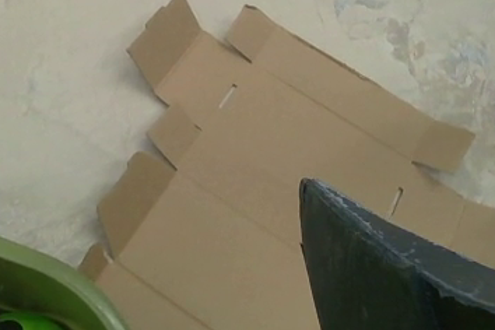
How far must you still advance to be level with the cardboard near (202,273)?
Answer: 9.9cm
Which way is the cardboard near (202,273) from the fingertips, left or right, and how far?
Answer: 3.1cm to the right
